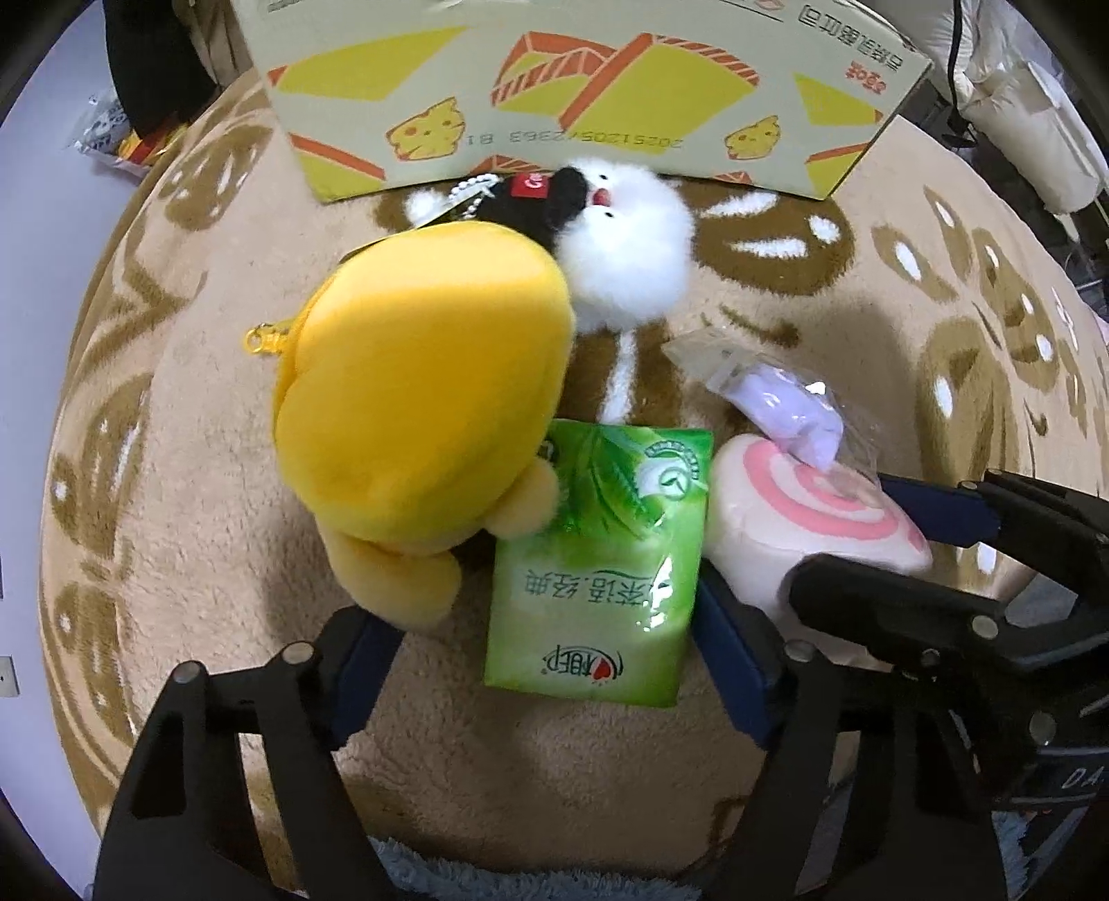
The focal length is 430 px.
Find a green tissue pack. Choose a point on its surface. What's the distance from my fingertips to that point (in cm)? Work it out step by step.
Where the fingertips would meet: pixel (547, 564), depth ≈ 13.1 cm
Green tissue pack: pixel (599, 562), depth ≈ 9.7 cm
Forward = object depth − fingertip depth = 9.7 − 13.1 = -3.4 cm
Right of the fingertips ≈ 1.2 cm
Down from the fingertips ≈ -0.9 cm
Straight-line distance = √(forward² + right² + down²) = √((-3.4)² + 1.2² + (-0.9)²) = 3.7 cm
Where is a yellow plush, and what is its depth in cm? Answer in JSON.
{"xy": [423, 409], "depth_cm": 8.1}
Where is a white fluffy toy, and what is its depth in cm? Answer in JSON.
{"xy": [627, 235], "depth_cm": 10.6}
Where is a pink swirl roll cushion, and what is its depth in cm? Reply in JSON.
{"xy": [811, 534], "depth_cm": 8.6}
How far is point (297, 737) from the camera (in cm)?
4.9
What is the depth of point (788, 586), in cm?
8.5
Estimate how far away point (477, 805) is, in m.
0.105
